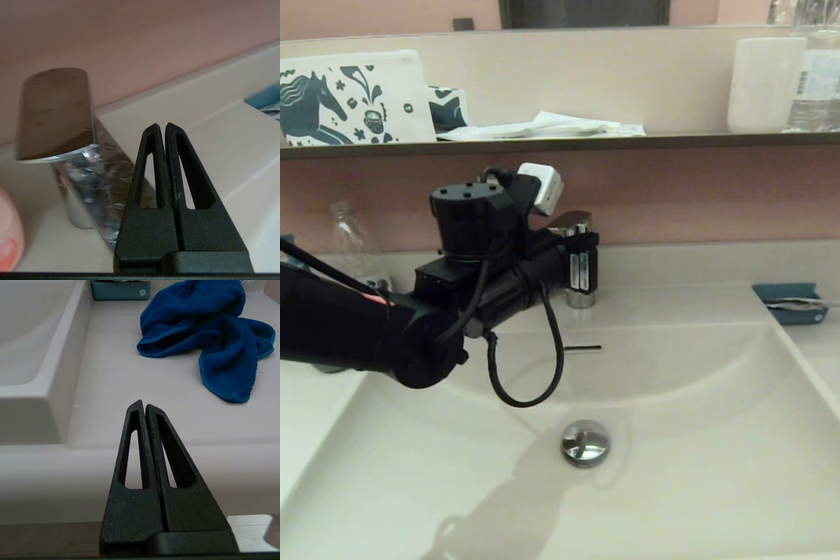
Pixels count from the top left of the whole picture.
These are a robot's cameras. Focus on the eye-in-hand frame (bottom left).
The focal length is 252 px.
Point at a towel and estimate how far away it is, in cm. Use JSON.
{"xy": [209, 330], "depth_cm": 33.5}
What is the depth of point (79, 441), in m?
0.237
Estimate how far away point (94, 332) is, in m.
0.405
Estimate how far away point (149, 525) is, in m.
0.071
